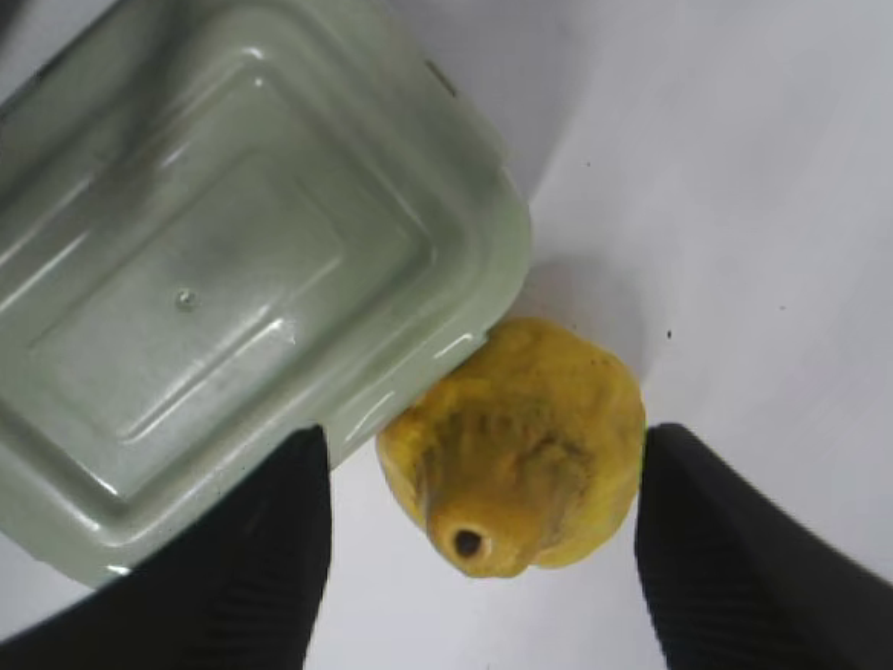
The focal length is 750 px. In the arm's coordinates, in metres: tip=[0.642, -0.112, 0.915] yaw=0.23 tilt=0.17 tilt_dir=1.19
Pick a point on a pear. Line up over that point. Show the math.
Pear: pixel (520, 441)
Going straight down, the gripper lands at: (451, 340)
Error right in the picture ≈ 0.016 m
Error up in the picture ≈ -0.022 m
Picture right, in the arm's axes = (cos(yaw), sin(yaw)) = (cos(0.23), sin(0.23)) = (0.974, 0.228)
Picture up, in the arm's axes = (-sin(yaw), cos(yaw)) = (-0.228, 0.974)
Move = error right × picture right + error up × picture up = 0.016 × (0.974, 0.228) + (-0.022) × (-0.228, 0.974) = (0.021, -0.018) m
Goal = tip + move = (0.642, -0.112) + (0.021, -0.018) = (0.663, -0.130) m
Length of the move = √(0.021² + (-0.018)²) = 0.028 m
Lined up before moving (within 0.02 m)? 0.028 ≥ 0.02, so no
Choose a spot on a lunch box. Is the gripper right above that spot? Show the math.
Lunch box: pixel (231, 273)
Going straight down, the gripper lands at: (451, 340)
Error right in the picture ≈ -0.051 m
Error up in the picture ≈ 0.019 m
Picture right, in the arm's axes = (cos(yaw), sin(yaw)) = (cos(0.23), sin(0.23)) = (0.974, 0.228)
Picture up, in the arm's axes = (-sin(yaw), cos(yaw)) = (-0.228, 0.974)
Move = error right × picture right + error up × picture up = -0.051 × (0.974, 0.228) + 0.019 × (-0.228, 0.974) = (-0.054, 0.007) m
Goal = tip + move = (0.642, -0.112) + (-0.054, 0.007) = (0.588, -0.105) m
Length of the move = √((-0.054)² + 0.007²) = 0.054 m
Lined up (within 0.02 m)? 0.054 ≥ 0.02, so no
